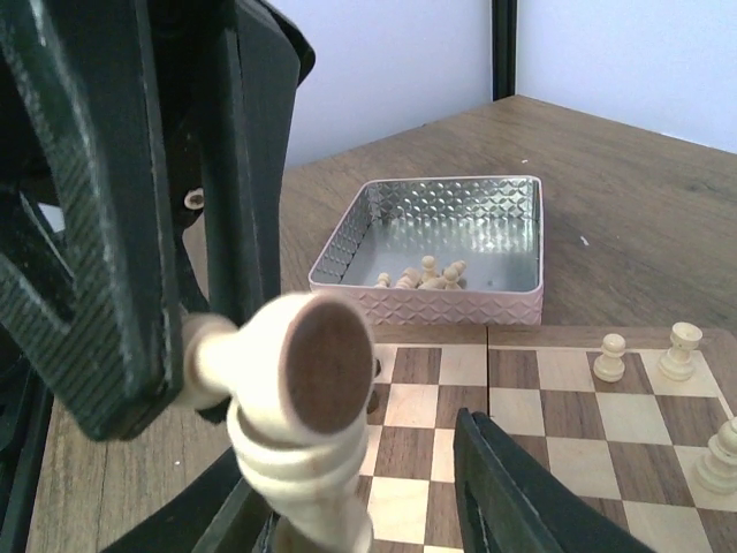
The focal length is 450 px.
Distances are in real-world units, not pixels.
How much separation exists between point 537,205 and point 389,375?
0.215 metres

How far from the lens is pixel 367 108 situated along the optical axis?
730 mm

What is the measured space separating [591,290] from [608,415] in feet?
0.456

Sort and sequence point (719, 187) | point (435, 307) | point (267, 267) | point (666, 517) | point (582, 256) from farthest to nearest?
point (719, 187) → point (582, 256) → point (435, 307) → point (666, 517) → point (267, 267)

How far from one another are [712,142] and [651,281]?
1.021ft

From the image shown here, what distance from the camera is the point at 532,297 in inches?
11.50

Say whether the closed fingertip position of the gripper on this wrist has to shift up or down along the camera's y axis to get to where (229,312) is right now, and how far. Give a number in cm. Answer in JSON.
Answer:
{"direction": "up", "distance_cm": 2.9}

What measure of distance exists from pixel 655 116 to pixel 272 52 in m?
0.653

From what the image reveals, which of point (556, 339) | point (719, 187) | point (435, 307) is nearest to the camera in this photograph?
point (556, 339)

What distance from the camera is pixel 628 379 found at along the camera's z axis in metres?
0.255

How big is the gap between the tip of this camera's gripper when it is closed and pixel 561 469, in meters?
0.169

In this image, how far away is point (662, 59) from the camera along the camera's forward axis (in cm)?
54.7

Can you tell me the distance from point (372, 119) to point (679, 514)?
0.669 m

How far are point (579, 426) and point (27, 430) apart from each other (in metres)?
0.383

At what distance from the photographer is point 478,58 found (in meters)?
0.772

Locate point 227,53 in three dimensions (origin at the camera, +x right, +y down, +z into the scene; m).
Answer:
(-0.025, -0.040, 0.081)

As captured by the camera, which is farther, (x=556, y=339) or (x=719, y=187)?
(x=719, y=187)

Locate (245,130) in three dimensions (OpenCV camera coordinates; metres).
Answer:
(-0.021, -0.026, 0.080)

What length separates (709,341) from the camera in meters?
0.266

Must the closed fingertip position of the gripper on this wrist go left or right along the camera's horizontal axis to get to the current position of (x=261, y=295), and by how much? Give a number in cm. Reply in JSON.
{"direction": "left", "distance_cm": 1.8}

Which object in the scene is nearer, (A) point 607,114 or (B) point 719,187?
(B) point 719,187

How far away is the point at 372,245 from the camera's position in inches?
17.83

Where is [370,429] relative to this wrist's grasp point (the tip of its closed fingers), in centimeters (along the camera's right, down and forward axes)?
(0.1, 5.4, 16.3)

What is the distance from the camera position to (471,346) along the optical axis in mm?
294

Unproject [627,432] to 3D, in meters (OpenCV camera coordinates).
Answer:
(0.135, 0.081, 0.230)

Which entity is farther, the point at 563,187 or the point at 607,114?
the point at 607,114

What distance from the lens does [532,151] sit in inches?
22.51
